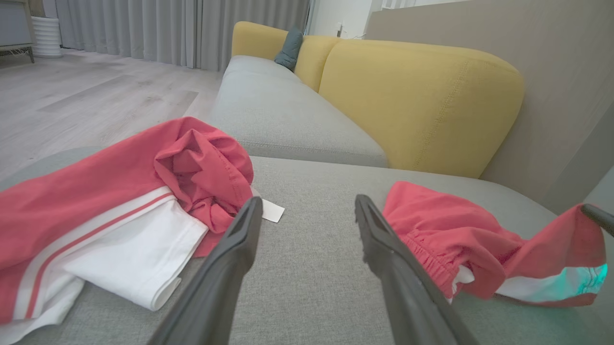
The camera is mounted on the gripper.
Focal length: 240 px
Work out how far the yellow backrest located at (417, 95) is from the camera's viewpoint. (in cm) 70.5
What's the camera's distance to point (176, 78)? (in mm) 2438
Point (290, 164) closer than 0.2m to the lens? No
